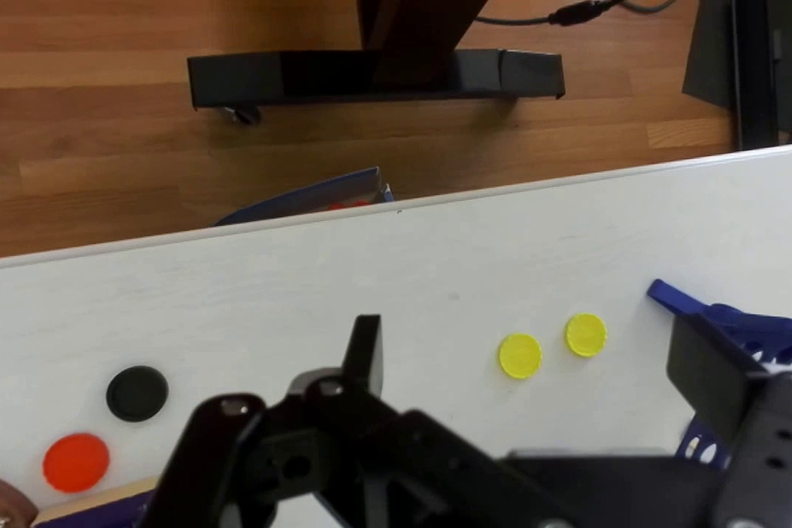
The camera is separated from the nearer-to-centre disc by 0.384 m.
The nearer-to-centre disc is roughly 0.033 m across.
